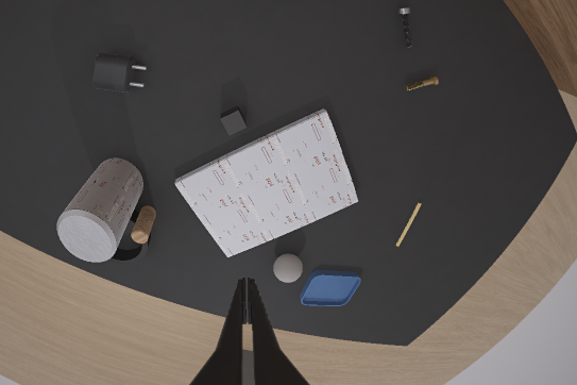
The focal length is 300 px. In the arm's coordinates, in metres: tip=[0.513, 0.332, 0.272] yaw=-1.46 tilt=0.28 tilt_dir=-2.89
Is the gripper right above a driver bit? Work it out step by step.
Driver bit: at (408, 223)
Spot straight below the gripper: (236, 134)
Offset right in the image ≈ 0.265 m
Offset up in the image ≈ -0.144 m
Image right, in the arm's axes = (cos(yaw), sin(yaw)) = (cos(-1.46), sin(-1.46)) = (0.111, -0.994)
Image up, in the arm's axes = (-sin(yaw), cos(yaw)) = (0.994, 0.111)
Move = offset right * image right + offset up * image up = 0.265 * (0.111, -0.994) + (-0.144) * (0.994, 0.111) = (-0.114, -0.279) m
New position = tip + move = (0.513, 0.332) + (-0.114, -0.279) = (0.399, 0.053) m
Length of the move = sqrt((-0.114)^2 + (-0.279)^2) = 0.301 m
Lined up (within 0.02 m)? 0.301 >= 0.02, so no
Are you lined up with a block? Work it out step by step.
Block: at (233, 120)
Spot straight below the gripper: (236, 134)
Offset right in the image ≈ -0.003 m
Offset up in the image ≈ 0.024 m
Image right, in the arm's axes = (cos(yaw), sin(yaw)) = (cos(-1.46), sin(-1.46)) = (0.111, -0.994)
Image up, in the arm's axes = (-sin(yaw), cos(yaw)) = (0.994, 0.111)
Move = offset right * image right + offset up * image up = -0.003 * (0.111, -0.994) + 0.024 * (0.994, 0.111) = (0.024, 0.006) m
New position = tip + move = (0.513, 0.332) + (0.024, 0.006) = (0.537, 0.338) m
Length of the move = sqrt(0.024^2 + 0.006^2) = 0.025 m
Lined up (within 0.02 m)? 0.025 >= 0.02, so no
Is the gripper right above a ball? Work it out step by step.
Ball: at (288, 268)
Spot straight below the gripper: (236, 134)
Offset right in the image ≈ 0.066 m
Offset up in the image ≈ -0.181 m
Image right, in the arm's axes = (cos(yaw), sin(yaw)) = (cos(-1.46), sin(-1.46)) = (0.111, -0.994)
Image up, in the arm's axes = (-sin(yaw), cos(yaw)) = (0.994, 0.111)
Move = offset right * image right + offset up * image up = 0.066 * (0.111, -0.994) + (-0.181) * (0.994, 0.111) = (-0.173, -0.086) m
New position = tip + move = (0.513, 0.332) + (-0.173, -0.086) = (0.340, 0.246) m
Length of the move = sqrt((-0.173)^2 + (-0.086)^2) = 0.193 m
Lined up (within 0.02 m)? 0.193 >= 0.02, so no
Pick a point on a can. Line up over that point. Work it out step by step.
Can: at (101, 211)
Spot straight below the gripper: (236, 134)
Offset right in the image ≈ -0.130 m
Offset up in the image ≈ -0.029 m
Image right, in the arm's axes = (cos(yaw), sin(yaw)) = (cos(-1.46), sin(-1.46)) = (0.111, -0.994)
Image up, in the arm's axes = (-sin(yaw), cos(yaw)) = (0.994, 0.111)
Move = offset right * image right + offset up * image up = -0.130 * (0.111, -0.994) + (-0.029) * (0.994, 0.111) = (-0.043, 0.126) m
New position = tip + move = (0.513, 0.332) + (-0.043, 0.126) = (0.470, 0.458) m
Length of the move = sqrt((-0.043)^2 + 0.126^2) = 0.133 m
Already lined up (within 0.02 m)? 0.133 >= 0.02, so no
